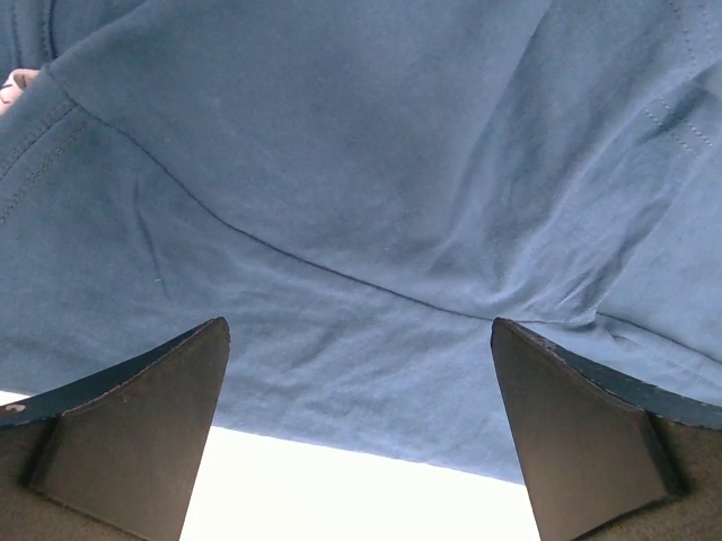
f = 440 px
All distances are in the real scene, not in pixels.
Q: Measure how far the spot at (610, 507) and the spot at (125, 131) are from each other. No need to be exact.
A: 6 inches
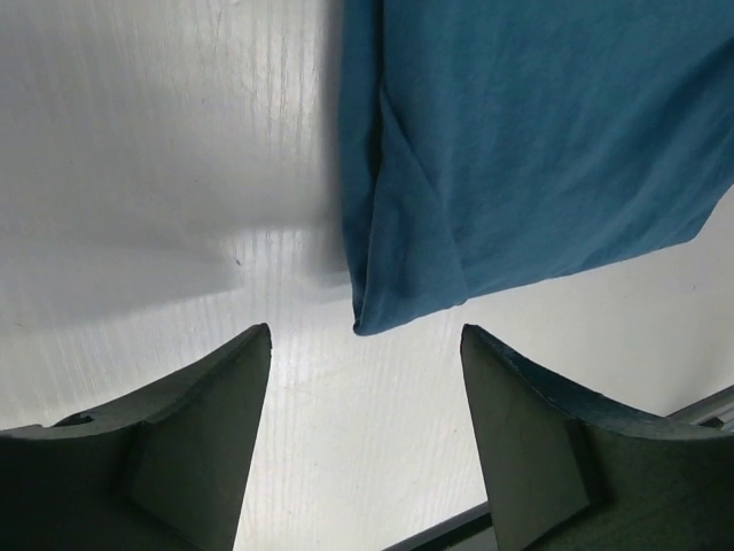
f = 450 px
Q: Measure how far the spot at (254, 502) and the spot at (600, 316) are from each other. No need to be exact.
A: 9 inches
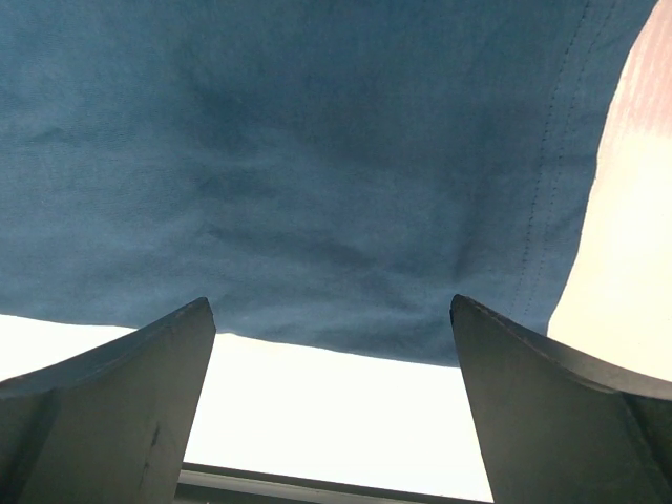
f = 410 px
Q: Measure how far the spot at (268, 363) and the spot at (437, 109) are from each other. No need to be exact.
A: 6 inches
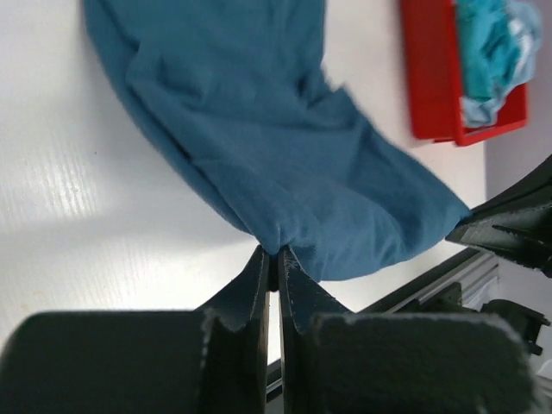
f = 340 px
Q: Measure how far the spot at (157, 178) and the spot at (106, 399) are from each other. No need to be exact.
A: 10 inches
